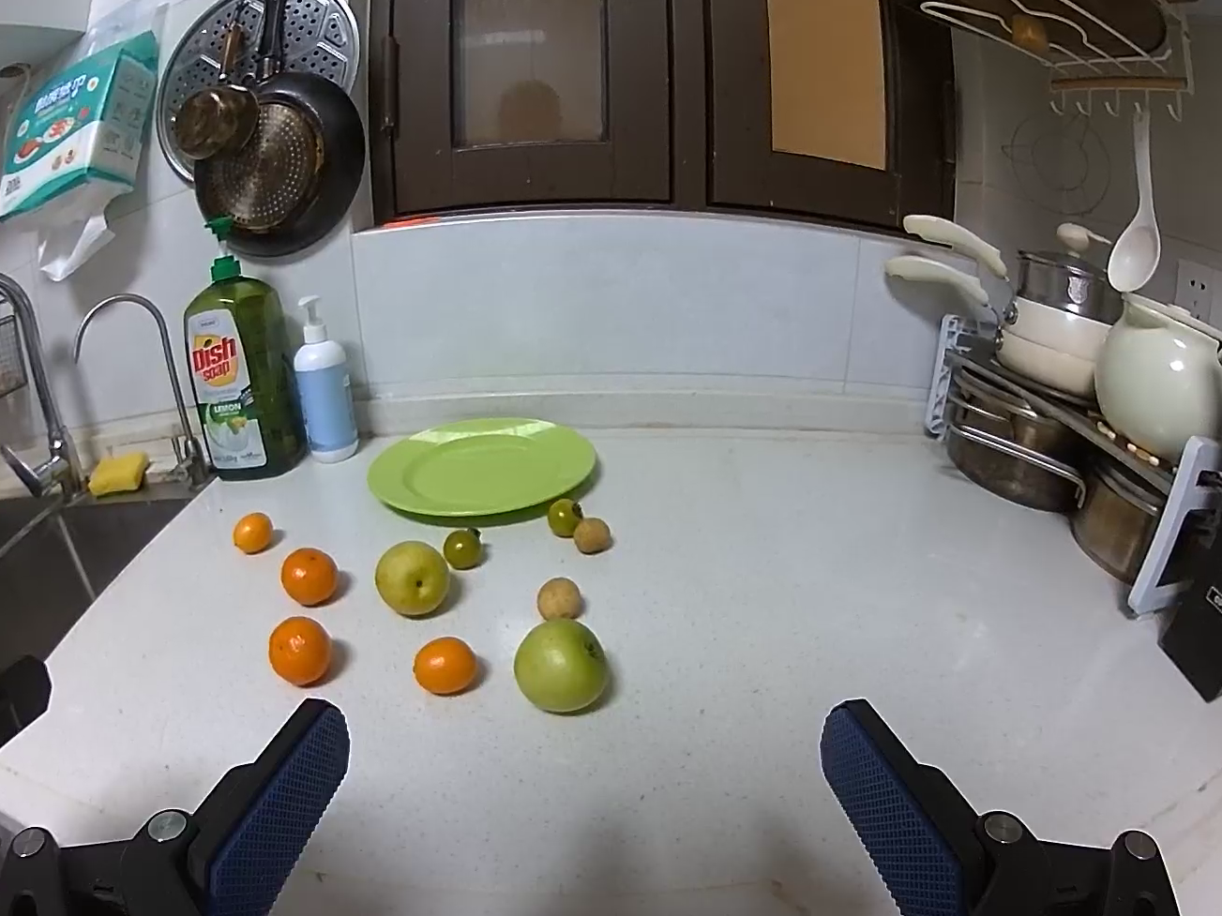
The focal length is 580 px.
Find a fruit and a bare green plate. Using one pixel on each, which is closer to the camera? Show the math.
Fruit: at (558, 662), depth ≈ 28.8 cm
Bare green plate: at (475, 467), depth ≈ 57.8 cm
Comparison: 28.8 < 57.8
Closer: fruit
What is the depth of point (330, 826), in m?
0.24
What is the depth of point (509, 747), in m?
0.29
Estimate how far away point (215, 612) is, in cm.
37.6
